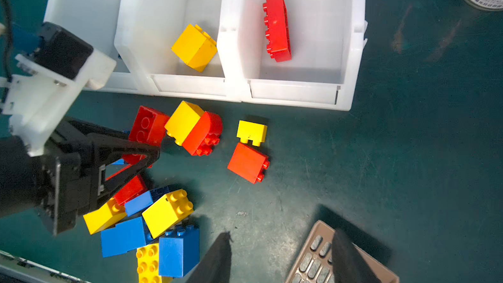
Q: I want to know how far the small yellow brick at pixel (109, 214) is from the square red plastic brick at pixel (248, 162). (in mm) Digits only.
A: 184
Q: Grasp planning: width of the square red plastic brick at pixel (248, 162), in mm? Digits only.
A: 41
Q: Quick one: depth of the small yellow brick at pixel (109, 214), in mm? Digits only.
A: 263
